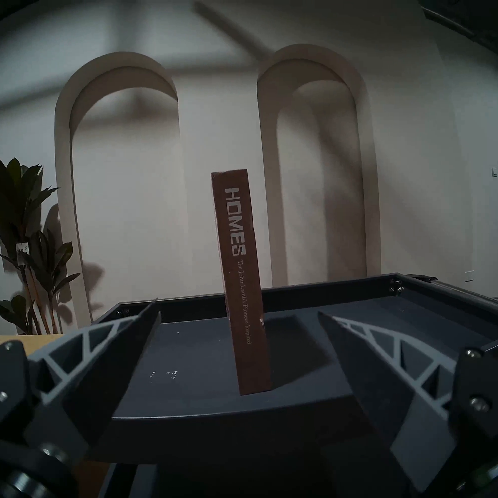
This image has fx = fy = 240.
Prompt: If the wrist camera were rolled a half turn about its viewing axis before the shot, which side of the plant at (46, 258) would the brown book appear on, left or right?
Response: left

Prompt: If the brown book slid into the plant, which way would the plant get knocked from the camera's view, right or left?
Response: left

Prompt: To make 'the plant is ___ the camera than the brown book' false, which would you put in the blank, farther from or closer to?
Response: closer to

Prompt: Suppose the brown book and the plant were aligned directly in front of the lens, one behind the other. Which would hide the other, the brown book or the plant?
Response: the brown book

